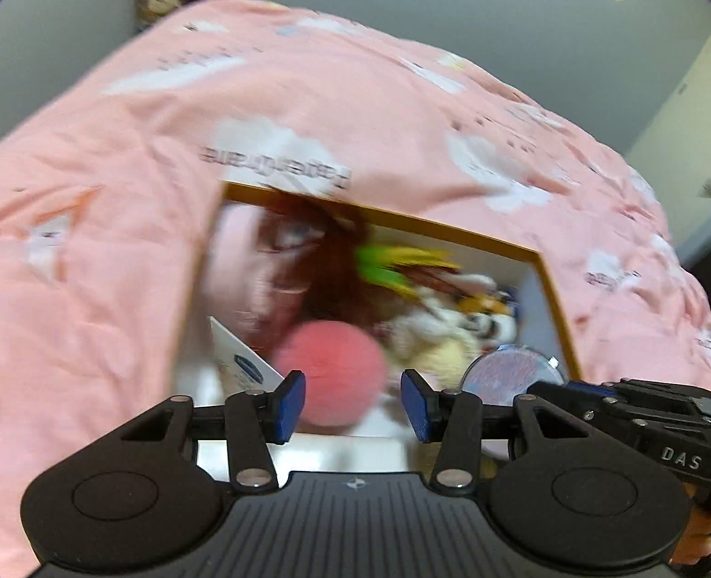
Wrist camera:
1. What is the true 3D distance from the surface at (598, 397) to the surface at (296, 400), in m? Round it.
approx 0.14 m
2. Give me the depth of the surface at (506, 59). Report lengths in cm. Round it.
The surface at (506, 59) sits about 146 cm away.
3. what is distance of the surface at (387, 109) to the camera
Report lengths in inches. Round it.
About 17 in from the camera.
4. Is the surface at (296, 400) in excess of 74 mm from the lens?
yes
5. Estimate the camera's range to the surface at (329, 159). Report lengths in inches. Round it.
Roughly 15 in from the viewpoint.
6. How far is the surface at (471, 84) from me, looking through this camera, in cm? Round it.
The camera is 72 cm from the surface at (471, 84).
